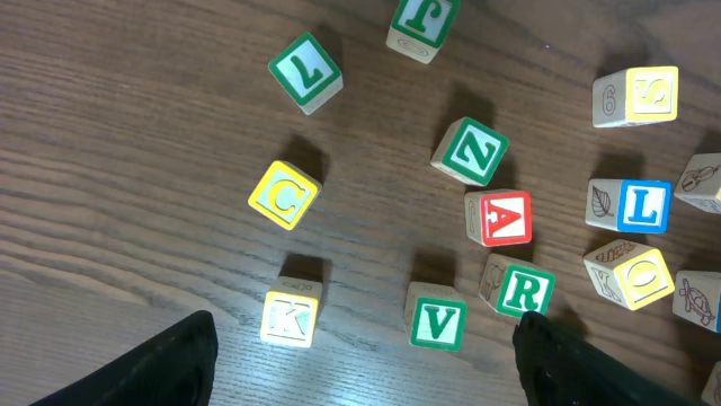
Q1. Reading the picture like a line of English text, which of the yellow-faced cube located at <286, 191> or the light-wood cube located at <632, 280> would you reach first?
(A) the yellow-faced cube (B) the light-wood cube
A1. A

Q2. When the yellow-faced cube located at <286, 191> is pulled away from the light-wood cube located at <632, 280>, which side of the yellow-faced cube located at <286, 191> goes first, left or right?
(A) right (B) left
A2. B

